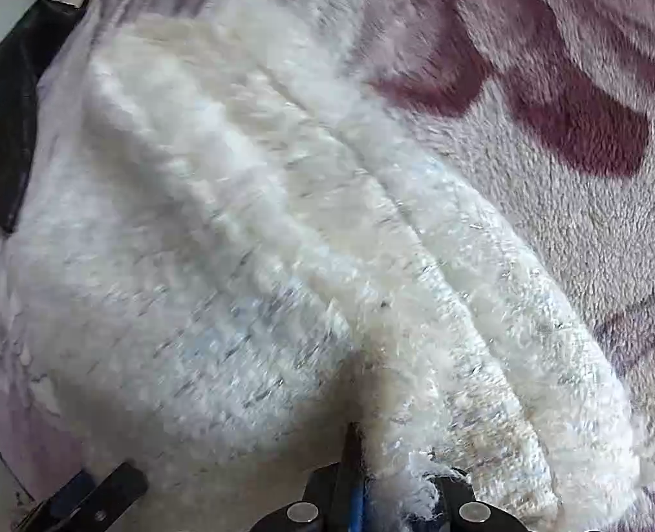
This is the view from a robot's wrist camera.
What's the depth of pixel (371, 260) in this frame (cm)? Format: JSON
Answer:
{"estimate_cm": 10.6}
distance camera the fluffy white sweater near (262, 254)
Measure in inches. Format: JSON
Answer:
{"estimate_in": 4.2}
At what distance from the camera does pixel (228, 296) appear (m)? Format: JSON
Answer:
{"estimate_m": 0.110}
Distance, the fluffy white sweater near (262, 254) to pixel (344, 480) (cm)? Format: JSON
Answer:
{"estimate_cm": 6.1}
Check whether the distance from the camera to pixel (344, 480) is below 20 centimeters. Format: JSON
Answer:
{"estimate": true}
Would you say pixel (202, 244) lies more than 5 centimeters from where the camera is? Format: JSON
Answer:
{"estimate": true}
